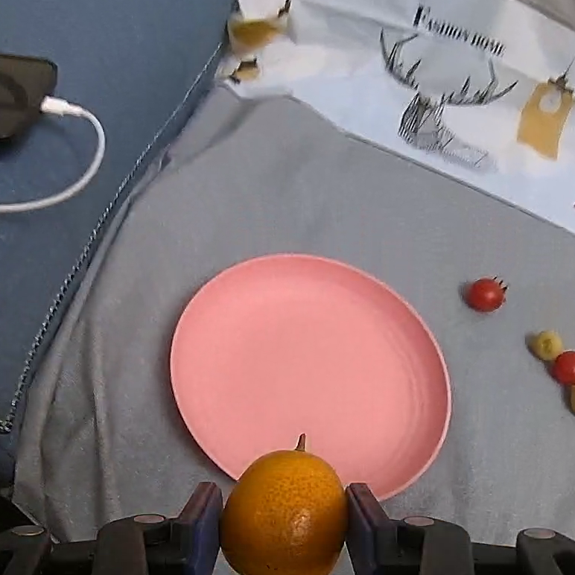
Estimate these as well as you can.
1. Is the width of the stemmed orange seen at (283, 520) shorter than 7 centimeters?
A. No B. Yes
B
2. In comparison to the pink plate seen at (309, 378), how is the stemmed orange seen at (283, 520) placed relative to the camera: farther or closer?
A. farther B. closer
B
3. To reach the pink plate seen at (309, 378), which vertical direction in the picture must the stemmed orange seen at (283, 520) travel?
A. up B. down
A
